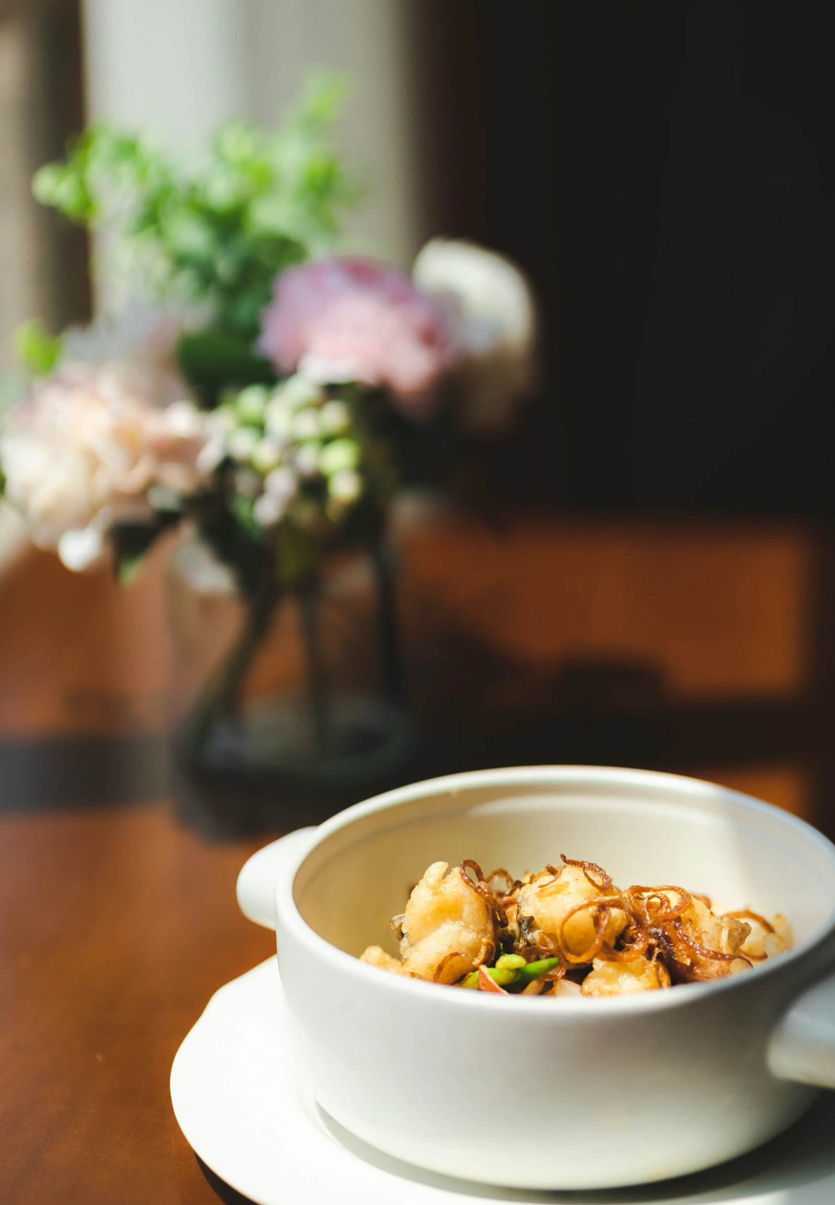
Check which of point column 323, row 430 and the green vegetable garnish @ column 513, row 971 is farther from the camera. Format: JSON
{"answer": "point column 323, row 430"}
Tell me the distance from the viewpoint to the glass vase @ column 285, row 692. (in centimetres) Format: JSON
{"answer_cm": 81.1}
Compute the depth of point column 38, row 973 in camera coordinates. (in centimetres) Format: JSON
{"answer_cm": 64.3}
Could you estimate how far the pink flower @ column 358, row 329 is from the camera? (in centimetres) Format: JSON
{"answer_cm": 74.4}
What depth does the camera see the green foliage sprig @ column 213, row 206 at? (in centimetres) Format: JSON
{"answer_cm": 79.8}
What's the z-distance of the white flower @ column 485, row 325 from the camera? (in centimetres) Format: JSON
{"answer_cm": 79.8}
